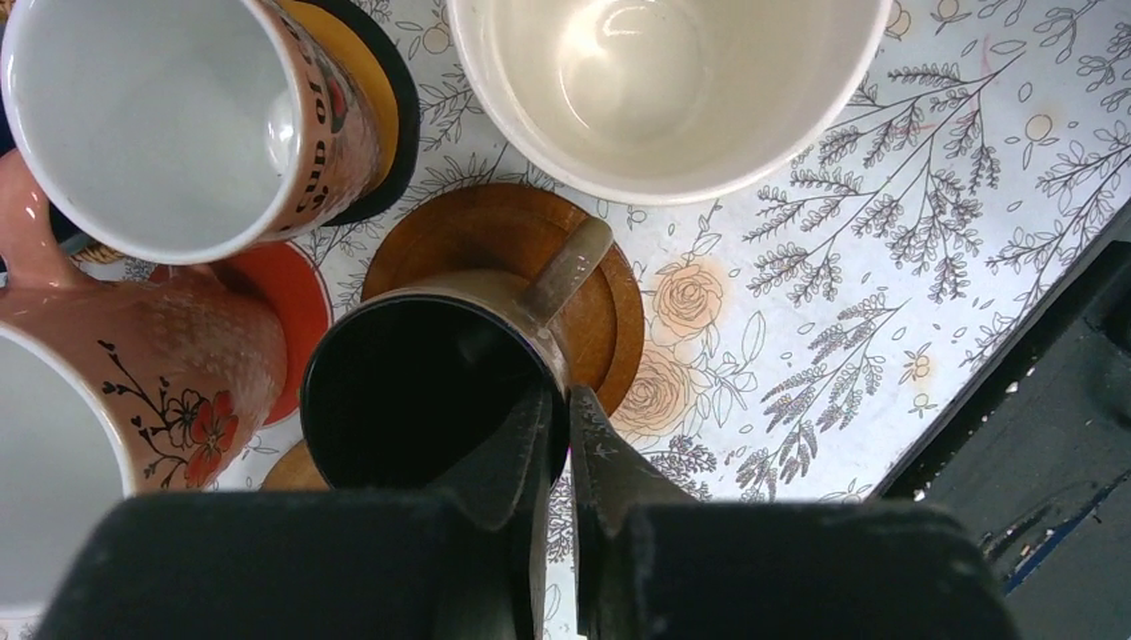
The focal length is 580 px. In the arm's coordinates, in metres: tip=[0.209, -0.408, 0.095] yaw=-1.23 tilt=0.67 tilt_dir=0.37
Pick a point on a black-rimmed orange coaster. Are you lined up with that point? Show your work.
Black-rimmed orange coaster: pixel (351, 36)
Where the gripper would land, going straight down: (566, 339)
Error right in the image ~ -0.077 m
Error up in the image ~ 0.108 m
Image right, in the arm's axes = (cos(yaw), sin(yaw)) = (cos(-1.23), sin(-1.23)) = (0.334, -0.942)
Image up, in the arm's axes = (-sin(yaw), cos(yaw)) = (0.942, 0.334)
Move = error right * image right + error up * image up = -0.077 * (0.334, -0.942) + 0.108 * (0.942, 0.334) = (0.076, 0.109) m
Goal = tip + move = (0.209, -0.408) + (0.076, 0.109) = (0.285, -0.299) m
Distance to move = sqrt(0.076**2 + 0.109**2) = 0.133 m
Lined up (within 0.02 m)? 0.133 >= 0.02, so no
